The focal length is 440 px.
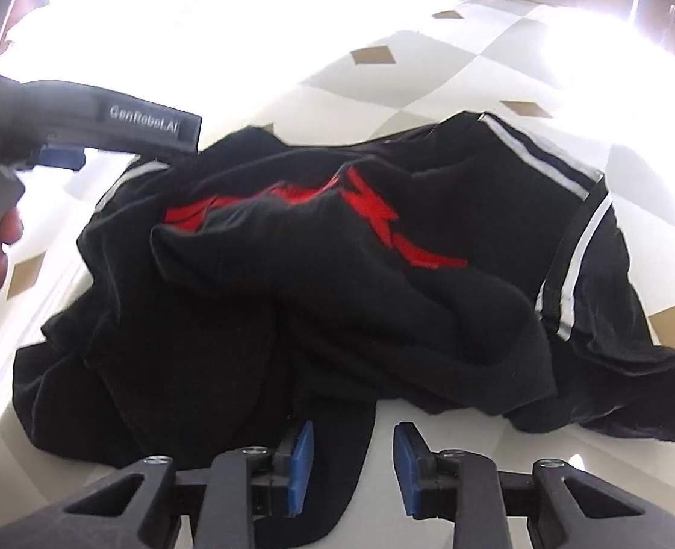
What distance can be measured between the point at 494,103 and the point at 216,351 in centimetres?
33.6

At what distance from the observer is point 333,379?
196mm

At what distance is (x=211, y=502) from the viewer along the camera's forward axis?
0.07m

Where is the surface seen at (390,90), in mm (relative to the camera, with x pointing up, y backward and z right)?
(172, -392, 48)

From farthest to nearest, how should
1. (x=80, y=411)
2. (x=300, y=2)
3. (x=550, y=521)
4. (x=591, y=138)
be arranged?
1. (x=300, y=2)
2. (x=591, y=138)
3. (x=80, y=411)
4. (x=550, y=521)

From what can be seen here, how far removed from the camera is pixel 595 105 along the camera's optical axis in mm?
408

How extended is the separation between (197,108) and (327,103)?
0.433 ft

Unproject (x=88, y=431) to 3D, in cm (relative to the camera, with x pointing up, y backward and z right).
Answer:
(-8.1, -20.6, -13.6)

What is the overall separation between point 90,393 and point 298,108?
0.28 m

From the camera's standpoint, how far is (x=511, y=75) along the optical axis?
431 mm

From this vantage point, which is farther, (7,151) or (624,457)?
(624,457)

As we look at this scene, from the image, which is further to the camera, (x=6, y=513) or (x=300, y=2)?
(x=300, y=2)

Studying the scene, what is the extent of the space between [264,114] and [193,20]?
1.207ft

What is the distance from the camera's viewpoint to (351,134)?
337 mm

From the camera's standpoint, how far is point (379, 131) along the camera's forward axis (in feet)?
1.10

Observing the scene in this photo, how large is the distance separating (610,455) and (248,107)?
0.38 m

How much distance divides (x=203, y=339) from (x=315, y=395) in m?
0.06

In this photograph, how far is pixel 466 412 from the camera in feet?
0.67

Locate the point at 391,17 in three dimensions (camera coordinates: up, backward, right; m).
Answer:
(0.335, -0.513, 0.066)

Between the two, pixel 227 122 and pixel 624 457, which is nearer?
pixel 624 457

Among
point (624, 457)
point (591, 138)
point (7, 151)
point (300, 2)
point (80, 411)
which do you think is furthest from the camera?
point (300, 2)

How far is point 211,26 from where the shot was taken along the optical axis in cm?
58.1

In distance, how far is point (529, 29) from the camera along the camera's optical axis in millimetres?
513
